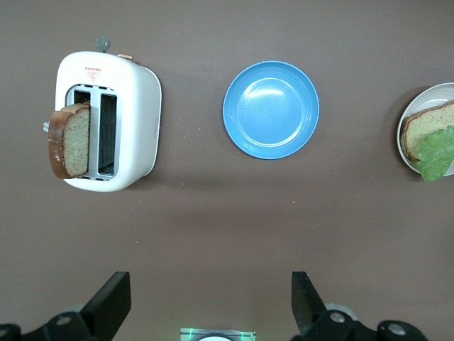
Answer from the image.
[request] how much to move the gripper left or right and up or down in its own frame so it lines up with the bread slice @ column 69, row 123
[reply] left: 21.1 cm / up: 11.2 cm
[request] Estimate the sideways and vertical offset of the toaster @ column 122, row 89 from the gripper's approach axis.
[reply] left: 15.5 cm / up: 16.9 cm
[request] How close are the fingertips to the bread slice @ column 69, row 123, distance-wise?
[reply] around 32.7 cm
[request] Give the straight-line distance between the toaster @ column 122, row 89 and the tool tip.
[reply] around 35.7 cm
